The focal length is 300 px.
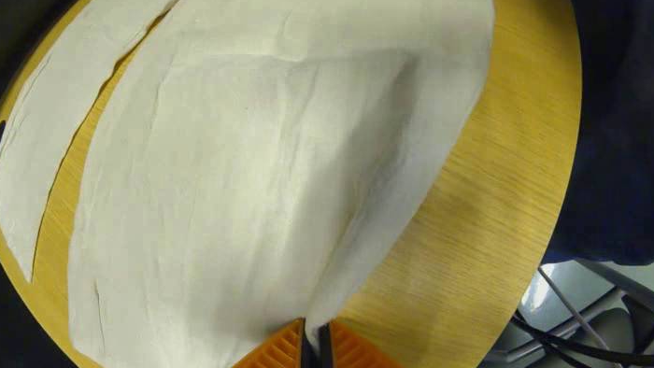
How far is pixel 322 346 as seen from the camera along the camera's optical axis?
10.9 centimetres

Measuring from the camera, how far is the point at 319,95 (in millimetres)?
147

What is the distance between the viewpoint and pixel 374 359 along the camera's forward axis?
0.314 ft

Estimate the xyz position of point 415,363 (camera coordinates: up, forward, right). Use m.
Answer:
(-0.105, 0.124, 0.047)

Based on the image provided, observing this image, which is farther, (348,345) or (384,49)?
(384,49)

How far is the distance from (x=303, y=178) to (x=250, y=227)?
0.121ft

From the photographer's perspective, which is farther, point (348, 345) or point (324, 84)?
point (324, 84)

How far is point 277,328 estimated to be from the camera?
0.135 meters

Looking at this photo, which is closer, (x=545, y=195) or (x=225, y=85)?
(x=545, y=195)

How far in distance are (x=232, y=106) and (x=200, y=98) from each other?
0.023 metres

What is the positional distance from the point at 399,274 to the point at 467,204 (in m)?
0.051

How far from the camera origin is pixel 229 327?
0.135 metres

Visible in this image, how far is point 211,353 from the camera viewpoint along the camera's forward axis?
0.134 m

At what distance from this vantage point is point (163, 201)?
0.148m

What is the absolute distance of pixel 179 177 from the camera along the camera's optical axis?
149 mm

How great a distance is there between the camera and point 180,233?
0.144m

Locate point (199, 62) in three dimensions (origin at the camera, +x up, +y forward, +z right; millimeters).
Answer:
(88, 161, -79)

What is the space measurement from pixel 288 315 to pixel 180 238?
7.3cm

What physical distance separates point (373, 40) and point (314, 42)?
0.109ft

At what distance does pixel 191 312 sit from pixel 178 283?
20 mm

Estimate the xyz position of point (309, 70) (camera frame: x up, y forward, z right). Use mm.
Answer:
(70, 151, -9)

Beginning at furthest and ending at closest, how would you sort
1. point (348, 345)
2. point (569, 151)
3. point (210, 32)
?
point (210, 32) > point (569, 151) > point (348, 345)

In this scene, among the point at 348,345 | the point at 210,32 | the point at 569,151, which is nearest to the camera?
the point at 348,345
